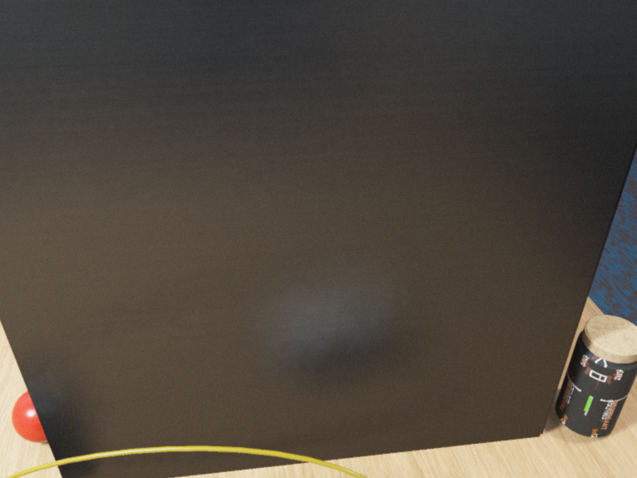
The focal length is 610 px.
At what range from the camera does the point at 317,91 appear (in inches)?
16.58

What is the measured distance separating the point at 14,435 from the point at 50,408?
0.554 ft

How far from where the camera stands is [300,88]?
0.419m

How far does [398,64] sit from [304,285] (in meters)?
0.198

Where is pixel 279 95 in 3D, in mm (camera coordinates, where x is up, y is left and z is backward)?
(98, 26, -419)

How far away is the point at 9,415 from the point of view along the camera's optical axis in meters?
0.707

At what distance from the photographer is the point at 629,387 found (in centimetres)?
64.1

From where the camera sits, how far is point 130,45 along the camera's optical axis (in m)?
0.388

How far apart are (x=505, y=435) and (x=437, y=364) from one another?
5.99 inches

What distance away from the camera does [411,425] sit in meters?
0.643

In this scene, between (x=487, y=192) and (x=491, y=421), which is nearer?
(x=487, y=192)

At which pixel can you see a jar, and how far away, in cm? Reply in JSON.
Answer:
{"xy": [599, 375], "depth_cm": 62.8}

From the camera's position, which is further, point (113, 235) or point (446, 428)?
point (446, 428)

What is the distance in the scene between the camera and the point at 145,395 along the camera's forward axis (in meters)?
0.566

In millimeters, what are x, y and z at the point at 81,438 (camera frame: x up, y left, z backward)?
(-191, 228, -588)

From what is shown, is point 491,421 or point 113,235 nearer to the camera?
point 113,235

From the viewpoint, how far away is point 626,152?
0.483 metres

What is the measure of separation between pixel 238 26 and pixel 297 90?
0.058 metres
